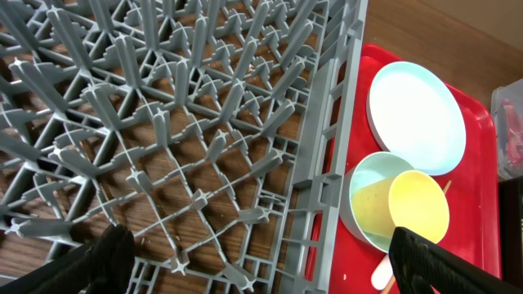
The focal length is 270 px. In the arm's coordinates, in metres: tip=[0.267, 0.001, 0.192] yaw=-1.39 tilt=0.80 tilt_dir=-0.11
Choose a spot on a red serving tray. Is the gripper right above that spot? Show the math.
Red serving tray: pixel (471, 240)
Where the gripper would land: (204, 233)
Error right in the image ≈ 0.392 m
Error up in the image ≈ -0.008 m
Image right, in the arm's axes = (cos(yaw), sin(yaw)) = (cos(-1.39), sin(-1.39)) = (0.180, -0.984)
Image up, in the arm's axes = (-sin(yaw), cos(yaw)) = (0.984, 0.180)
Move = error right × image right + error up × image up = 0.392 × (0.180, -0.984) + (-0.008) × (0.984, 0.180) = (0.063, -0.387) m
Goal = tip + move = (0.267, 0.001) + (0.063, -0.387) = (0.330, -0.386) m
Length of the move = √(0.063² + (-0.387)²) = 0.392 m
Lined up (within 0.02 m)? 0.392 ≥ 0.02, so no
